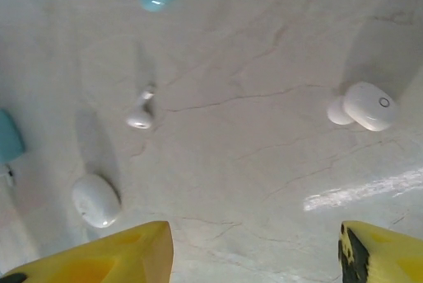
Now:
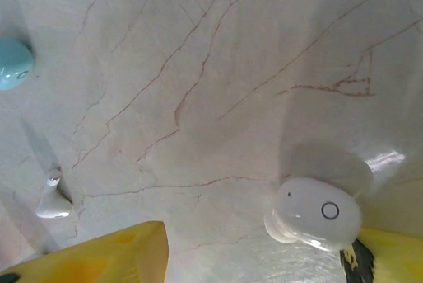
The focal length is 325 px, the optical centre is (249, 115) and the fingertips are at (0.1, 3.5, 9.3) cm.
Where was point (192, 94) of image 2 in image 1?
[293, 22]
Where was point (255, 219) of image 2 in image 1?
[315, 120]
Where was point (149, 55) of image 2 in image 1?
out of view
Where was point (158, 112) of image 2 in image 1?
[262, 35]
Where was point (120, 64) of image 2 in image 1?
[245, 0]
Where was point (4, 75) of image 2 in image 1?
[151, 0]
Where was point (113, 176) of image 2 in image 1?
[204, 90]
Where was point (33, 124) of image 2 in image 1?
[146, 48]
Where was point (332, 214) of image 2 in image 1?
[385, 104]
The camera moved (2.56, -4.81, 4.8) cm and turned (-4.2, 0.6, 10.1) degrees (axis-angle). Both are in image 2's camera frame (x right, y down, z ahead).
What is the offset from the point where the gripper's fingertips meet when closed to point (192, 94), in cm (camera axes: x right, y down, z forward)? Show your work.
Match in image 1: (293, 22)
Lens distortion: small
With the camera's turn undone = (293, 22) rotated by (4.2, -0.6, -10.1) degrees = (271, -10)
Shift in y = -10 - 94 = -104 px
Pixels from centre = -10 - 115 = -125 px
Depth = (focal length * move down - pixels from centre * move ahead) / shift = (325 * (-4.81) - (-125) * 4.8) / (-104) = (-1563.25 - (-600)) / (-104) = -963.25 / (-104) = 9.3 cm
Right of the camera = (x - centre x) * depth / focal length = (192 - 249) * 9.3 / 325 = -1.6 cm
Down from the camera = (y - centre y) * depth / focal length = (94 - 115) * 9.3 / 325 = -0.6 cm
Offset = (right, down, depth) - fingertips = (-1.6, -0.6, 9.3) - (0.1, 3.5, 9.3) = (-1.7, -4.1, 0.0) cm
Is that point where the fingertips would close? no
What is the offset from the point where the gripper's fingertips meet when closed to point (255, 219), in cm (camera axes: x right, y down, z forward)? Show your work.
Match in image 1: (315, 120)
Lens distortion: small
With the camera's turn undone = (315, 120) rotated by (4.2, -0.6, -10.1) degrees = (309, 85)
Shift in y = 85 - 219 = -134 px
Pixels from centre = 85 - 115 = -30 px
Depth = (focal length * move down - pixels from centre * move ahead) / shift = (325 * (-4.81) - (-30) * 4.8) / (-134) = (-1563.25 - (-144)) / (-134) = -1419.25 / (-134) = 10.6 cm
Right of the camera = (x - centre x) * depth / focal length = (255 - 249) * 10.6 / 325 = 0.2 cm
Down from the camera = (y - centre y) * depth / focal length = (219 - 115) * 10.6 / 325 = 3.4 cm
Offset = (right, down, depth) - fingertips = (0.2, 3.4, 10.6) - (0.1, 3.5, 9.3) = (0.1, -0.1, 1.3) cm
Is that point where the fingertips would close? maybe
